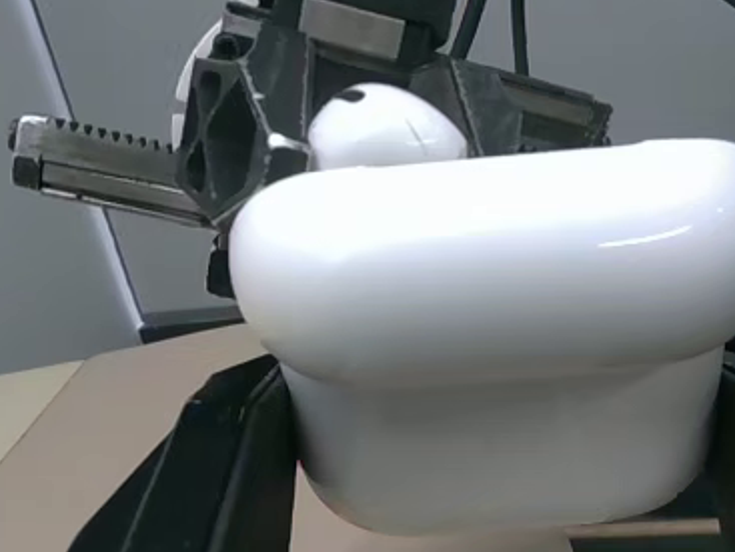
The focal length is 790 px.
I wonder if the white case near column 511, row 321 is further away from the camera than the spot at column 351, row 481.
no
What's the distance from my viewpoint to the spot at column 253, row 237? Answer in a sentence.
The camera sees the spot at column 253, row 237 at a depth of 7.3 cm.
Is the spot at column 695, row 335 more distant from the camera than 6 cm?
yes
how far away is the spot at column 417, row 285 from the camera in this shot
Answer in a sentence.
The depth of the spot at column 417, row 285 is 6.9 cm.
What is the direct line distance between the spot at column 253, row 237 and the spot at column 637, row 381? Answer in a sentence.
As the crow flies, the spot at column 253, row 237 to the spot at column 637, row 381 is 4.3 cm.
